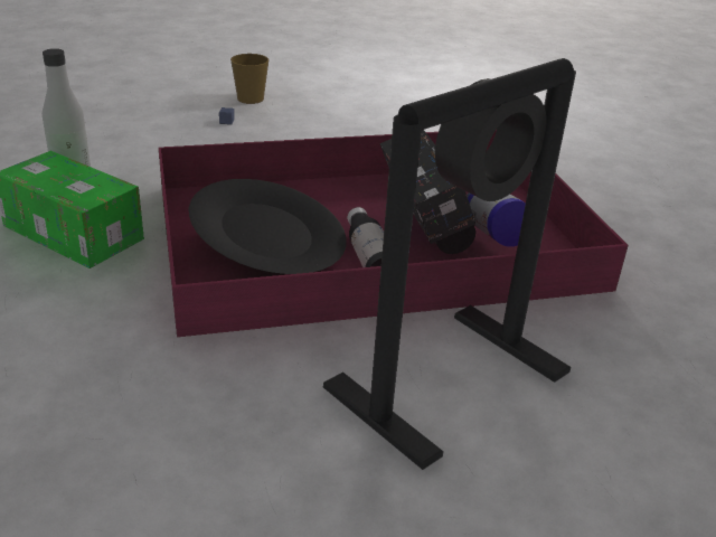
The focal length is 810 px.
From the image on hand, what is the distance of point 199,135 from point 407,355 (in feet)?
2.353

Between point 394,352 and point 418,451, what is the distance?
0.352 ft

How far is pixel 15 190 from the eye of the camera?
1.126m

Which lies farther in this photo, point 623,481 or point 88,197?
point 88,197

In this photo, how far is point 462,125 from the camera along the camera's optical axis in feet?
2.587

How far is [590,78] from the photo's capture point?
73.87 inches

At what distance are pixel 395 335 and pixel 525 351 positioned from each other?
24.5 cm

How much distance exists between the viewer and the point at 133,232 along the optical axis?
3.785ft

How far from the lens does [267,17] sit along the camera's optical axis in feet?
7.127

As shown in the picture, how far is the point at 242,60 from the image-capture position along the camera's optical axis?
165.0cm

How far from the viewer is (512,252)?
3.929 feet

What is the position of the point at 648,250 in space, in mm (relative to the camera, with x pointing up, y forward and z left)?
(28, 1230, -438)

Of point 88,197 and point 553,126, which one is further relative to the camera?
point 88,197

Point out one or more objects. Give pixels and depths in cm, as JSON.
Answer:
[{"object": "plate", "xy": [267, 226], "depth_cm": 118.1}, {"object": "cup", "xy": [250, 76], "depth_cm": 160.3}, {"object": "bottle", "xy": [63, 111], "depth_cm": 118.5}]

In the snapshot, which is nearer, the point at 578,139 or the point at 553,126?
the point at 553,126

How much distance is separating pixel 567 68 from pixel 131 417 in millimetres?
582

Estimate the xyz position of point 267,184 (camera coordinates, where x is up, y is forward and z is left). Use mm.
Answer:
(132, 1254, 140)

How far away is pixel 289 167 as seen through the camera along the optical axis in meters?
1.343
